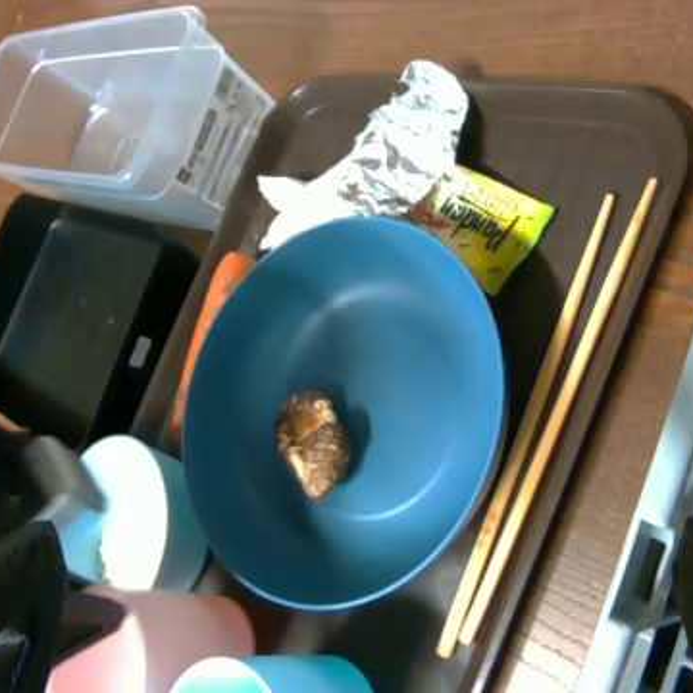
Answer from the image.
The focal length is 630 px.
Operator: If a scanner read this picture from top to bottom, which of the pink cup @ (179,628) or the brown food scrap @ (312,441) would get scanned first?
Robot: the brown food scrap
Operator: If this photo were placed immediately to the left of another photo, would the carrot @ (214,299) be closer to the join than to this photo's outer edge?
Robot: no
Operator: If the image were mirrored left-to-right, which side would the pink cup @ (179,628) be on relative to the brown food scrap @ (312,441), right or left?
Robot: right
